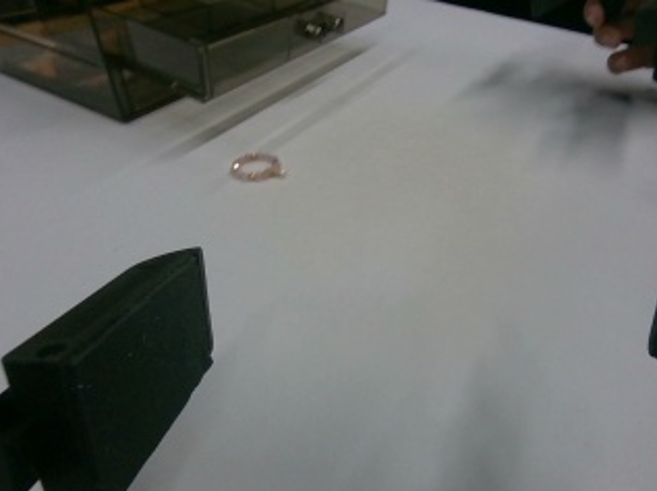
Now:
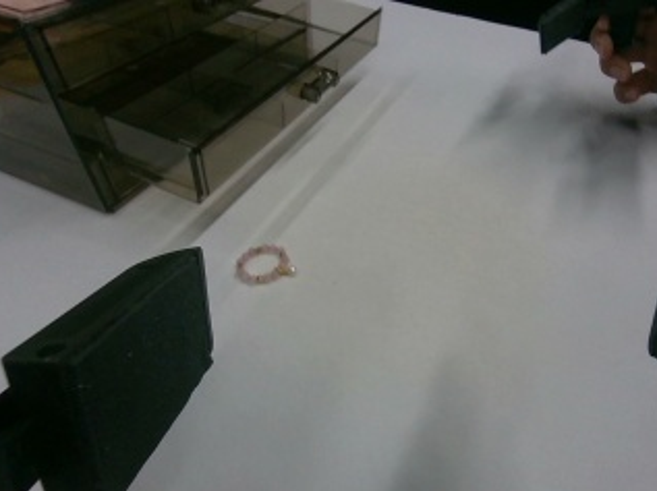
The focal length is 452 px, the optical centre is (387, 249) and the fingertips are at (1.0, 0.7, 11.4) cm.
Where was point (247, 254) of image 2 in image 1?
[242, 158]
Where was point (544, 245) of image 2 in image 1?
[523, 177]
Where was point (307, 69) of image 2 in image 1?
[316, 9]
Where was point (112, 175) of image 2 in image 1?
[133, 89]
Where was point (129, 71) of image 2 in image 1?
out of view
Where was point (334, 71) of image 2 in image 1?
[341, 19]
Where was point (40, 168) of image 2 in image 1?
[70, 82]
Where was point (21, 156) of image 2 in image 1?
[55, 70]
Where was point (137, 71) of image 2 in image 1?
out of view
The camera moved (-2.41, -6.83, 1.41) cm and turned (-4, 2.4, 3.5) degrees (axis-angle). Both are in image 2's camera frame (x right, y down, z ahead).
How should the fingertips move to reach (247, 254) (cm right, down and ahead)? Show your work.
Same point in image 1: (242, 158)
Lens distortion: small
Without the rotation = (242, 158) rotated by (4, -2.4, -3.5) degrees = (212, 133)
Parallax in y = 133 − 254 = -121 px
Pixels from centre = 133 − 249 = -116 px
Depth = (focal length × move down − pixels from centre × move ahead) / parallax = (452 × (-6.83) − (-116) × 1.41) / (-121) = (-3087.16 − (-163.56)) / (-121) = -2923.6 / (-121) = 24.2 cm
Right of the camera = (x − centre x) × depth / focal length = (247 − 387) × 24.2 / 452 = -7.5 cm
Down from the camera = (y − centre y) × depth / focal length = (254 − 249) × 24.2 / 452 = 0.3 cm
Offset = (right, down, depth) − fingertips = (-7.5, 0.3, 24.2) − (1.0, 0.7, 11.4) = (-8.5, -0.4, 12.8) cm
Between the fingers? no
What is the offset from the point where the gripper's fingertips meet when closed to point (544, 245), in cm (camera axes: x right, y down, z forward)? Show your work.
Same point in image 1: (523, 177)
Lens distortion: small
Without the rotation = (523, 177) rotated by (4, -2.4, -3.5) degrees = (499, 138)
Parallax in y = 138 − 245 = -107 px
Pixels from centre = 138 − 249 = -111 px
Depth = (focal length × move down − pixels from centre × move ahead) / parallax = (452 × (-6.83) − (-111) × 1.41) / (-107) = (-3087.16 − (-156.51)) / (-107) = -2930.65 / (-107) = 27.4 cm
Right of the camera = (x − centre x) × depth / focal length = (544 − 387) × 27.4 / 452 = 9.5 cm
Down from the camera = (y − centre y) × depth / focal length = (245 − 249) × 27.4 / 452 = -0.2 cm
Offset = (right, down, depth) − fingertips = (9.5, -0.2, 27.4) − (1.0, 0.7, 11.4) = (8.5, -0.9, 16.0) cm
Between the fingers? no
